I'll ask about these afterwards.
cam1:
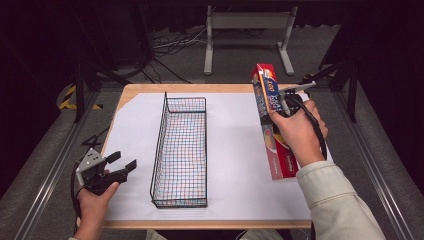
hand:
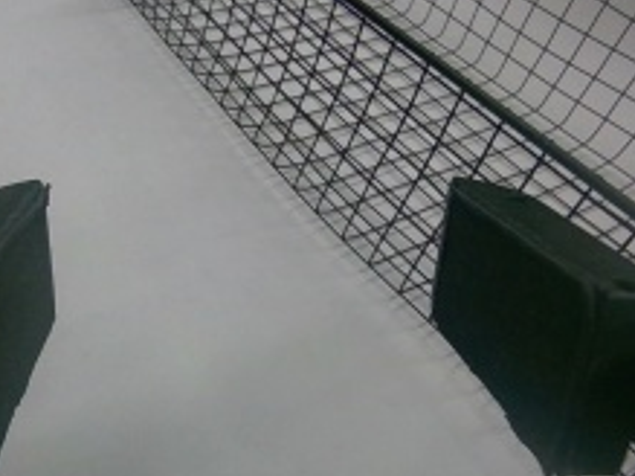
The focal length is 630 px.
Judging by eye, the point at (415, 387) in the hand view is 8 inches from the camera.
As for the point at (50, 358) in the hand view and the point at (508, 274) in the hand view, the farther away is the point at (50, 358) in the hand view.
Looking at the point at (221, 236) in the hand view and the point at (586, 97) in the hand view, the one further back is the point at (586, 97) in the hand view.
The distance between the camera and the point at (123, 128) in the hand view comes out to 10 inches.
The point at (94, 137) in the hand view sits 9 inches from the camera.
